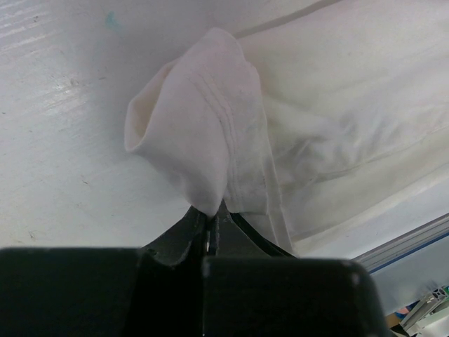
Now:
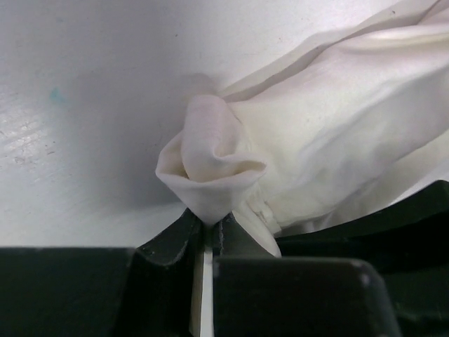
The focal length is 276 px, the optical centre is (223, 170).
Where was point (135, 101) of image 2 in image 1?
[181, 35]
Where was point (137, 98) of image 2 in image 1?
[184, 32]
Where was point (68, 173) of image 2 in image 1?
[114, 101]
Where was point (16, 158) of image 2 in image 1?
[72, 79]
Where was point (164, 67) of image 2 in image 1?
[212, 2]
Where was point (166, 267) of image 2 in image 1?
on the gripper
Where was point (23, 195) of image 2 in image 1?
[74, 117]
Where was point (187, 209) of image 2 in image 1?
on the gripper
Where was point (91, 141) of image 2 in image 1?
[138, 71]
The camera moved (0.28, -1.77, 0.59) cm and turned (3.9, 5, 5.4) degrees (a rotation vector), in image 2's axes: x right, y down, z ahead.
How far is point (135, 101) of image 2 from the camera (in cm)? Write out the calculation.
Match in image 1: (181, 35)
Lens distortion: small
Without the rotation = (181, 35) rotated by (-3.9, -5, -5.4) degrees = (146, 61)
Parallax in y = 61 − 101 = -40 px
Pixels from centre = 61 − 170 = -109 px
Depth = (focal length × move down − pixels from centre × move ahead) / parallax = (276 × (-1.77) − (-109) × 0.59) / (-40) = (-488.52 − (-64.31)) / (-40) = -424.21 / (-40) = 10.6 cm
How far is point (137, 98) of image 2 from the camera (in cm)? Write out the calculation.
Match in image 1: (184, 32)
Lens distortion: small
Without the rotation = (184, 32) rotated by (-3.9, -5, -5.4) degrees = (149, 58)
Parallax in y = 58 − 98 = -40 px
Pixels from centre = 58 − 170 = -112 px
Depth = (focal length × move down − pixels from centre × move ahead) / parallax = (276 × (-1.77) − (-112) × 0.59) / (-40) = (-488.52 − (-66.08)) / (-40) = -422.44 / (-40) = 10.6 cm
